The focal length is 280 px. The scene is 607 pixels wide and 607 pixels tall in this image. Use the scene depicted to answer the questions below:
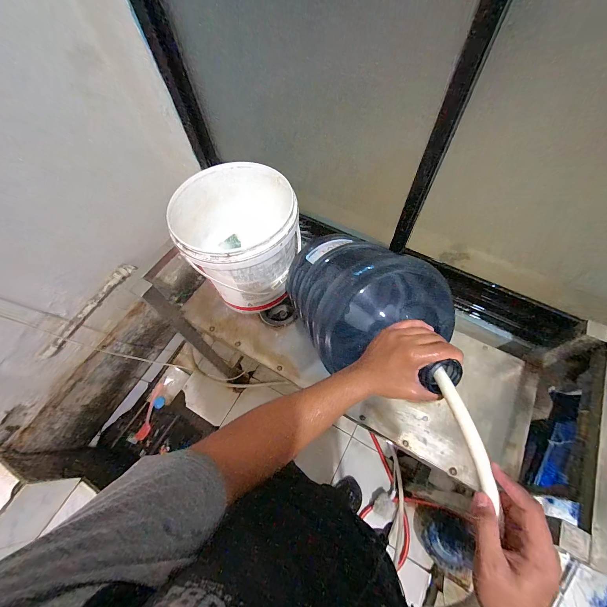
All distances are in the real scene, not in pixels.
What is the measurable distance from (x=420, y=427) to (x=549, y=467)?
270mm

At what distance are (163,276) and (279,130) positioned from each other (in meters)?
0.842

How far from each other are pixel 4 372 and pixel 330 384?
1.070 metres

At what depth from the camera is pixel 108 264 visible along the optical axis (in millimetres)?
1045

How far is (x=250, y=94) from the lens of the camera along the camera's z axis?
28.10 inches

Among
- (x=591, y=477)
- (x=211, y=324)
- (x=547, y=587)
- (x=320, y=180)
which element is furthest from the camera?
(x=211, y=324)

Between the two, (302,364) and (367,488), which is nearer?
(302,364)

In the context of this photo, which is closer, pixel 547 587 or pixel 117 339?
pixel 547 587

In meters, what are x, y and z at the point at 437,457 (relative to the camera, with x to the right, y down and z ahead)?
(0.325, 0.372, 0.676)

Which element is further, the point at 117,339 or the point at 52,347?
the point at 117,339

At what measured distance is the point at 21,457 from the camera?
98.4cm

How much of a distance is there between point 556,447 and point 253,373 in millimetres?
1180

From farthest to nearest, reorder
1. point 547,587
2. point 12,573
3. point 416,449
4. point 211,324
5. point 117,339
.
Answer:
point 117,339, point 211,324, point 416,449, point 547,587, point 12,573

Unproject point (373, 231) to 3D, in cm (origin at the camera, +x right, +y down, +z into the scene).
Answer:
(20.3, -20.8, 80.5)

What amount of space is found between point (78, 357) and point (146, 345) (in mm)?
277

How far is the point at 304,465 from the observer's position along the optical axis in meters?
1.237

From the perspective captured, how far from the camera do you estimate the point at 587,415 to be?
540 millimetres

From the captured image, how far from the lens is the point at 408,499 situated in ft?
3.893

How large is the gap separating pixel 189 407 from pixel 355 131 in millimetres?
1385

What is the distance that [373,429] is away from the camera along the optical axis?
73.3 centimetres

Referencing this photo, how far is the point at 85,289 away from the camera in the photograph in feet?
3.261

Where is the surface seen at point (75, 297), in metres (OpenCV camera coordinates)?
(-0.791, -0.020, 0.973)

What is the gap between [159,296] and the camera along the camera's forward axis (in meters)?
0.738
